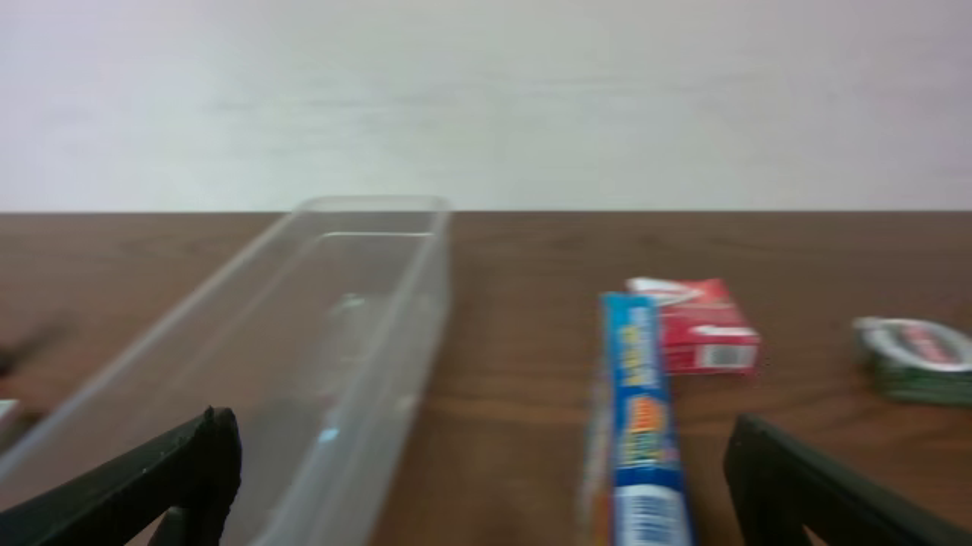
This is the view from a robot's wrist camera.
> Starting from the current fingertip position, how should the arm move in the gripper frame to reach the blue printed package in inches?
1.8 inches right, 2.2 inches down, 1.5 inches forward
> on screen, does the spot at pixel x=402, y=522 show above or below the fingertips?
below
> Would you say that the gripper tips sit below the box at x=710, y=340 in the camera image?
yes
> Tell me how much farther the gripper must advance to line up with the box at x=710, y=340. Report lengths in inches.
8.4 inches
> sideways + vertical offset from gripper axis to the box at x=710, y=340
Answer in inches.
6.0 inches right, 4.3 inches down
